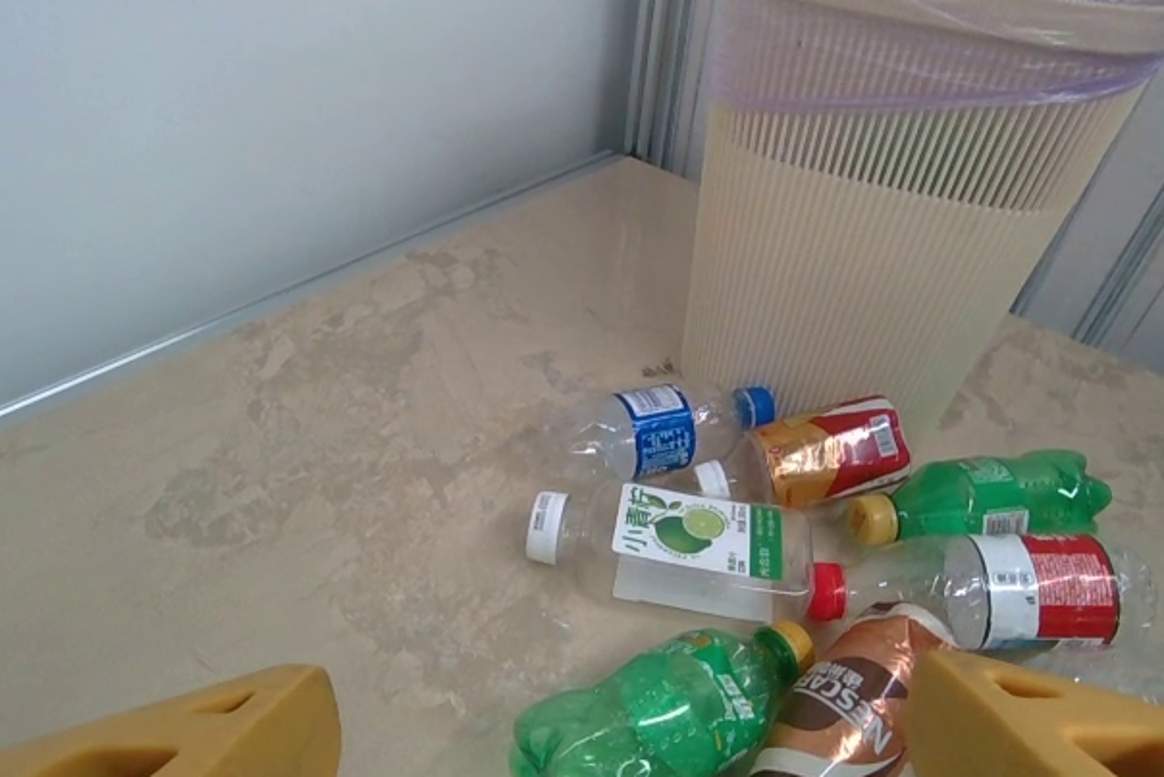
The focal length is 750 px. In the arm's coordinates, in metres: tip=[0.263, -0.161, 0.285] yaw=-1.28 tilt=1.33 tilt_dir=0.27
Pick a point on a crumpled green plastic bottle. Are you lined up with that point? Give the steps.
Crumpled green plastic bottle: at (644, 729)
Spot straight below the gripper: below the image
Error right in the image ≈ 0.029 m
Error up in the image ≈ 0.107 m
Image right, in the arm's axes = (cos(yaw), sin(yaw)) = (cos(-1.28), sin(-1.28)) = (0.287, -0.958)
Image up, in the arm's axes = (-sin(yaw), cos(yaw)) = (0.958, 0.287)
Move = error right × image right + error up × image up = 0.029 × (0.287, -0.958) + 0.107 × (0.958, 0.287) = (0.111, 0.003) m
Goal = tip + move = (0.263, -0.161) + (0.111, 0.003) = (0.374, -0.158) m
Distance to move = √(0.111² + 0.003²) = 0.111 m
Lined up (within 0.02 m)? 0.111 ≥ 0.02, so no
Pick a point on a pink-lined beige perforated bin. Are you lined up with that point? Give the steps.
Pink-lined beige perforated bin: at (866, 267)
Spot straight below the gripper: below the image
Error right in the image ≈ 0.155 m
Error up in the image ≈ 0.341 m
Image right, in the arm's axes = (cos(yaw), sin(yaw)) = (cos(-1.28), sin(-1.28)) = (0.287, -0.958)
Image up, in the arm's axes = (-sin(yaw), cos(yaw)) = (0.958, 0.287)
Move = error right × image right + error up × image up = 0.155 × (0.287, -0.958) + 0.341 × (0.958, 0.287) = (0.371, -0.051) m
Goal = tip + move = (0.263, -0.161) + (0.371, -0.051) = (0.634, -0.212) m
Distance to move = √(0.371² + (-0.051)²) = 0.374 m
Lined up (within 0.02 m)? 0.374 ≥ 0.02, so no
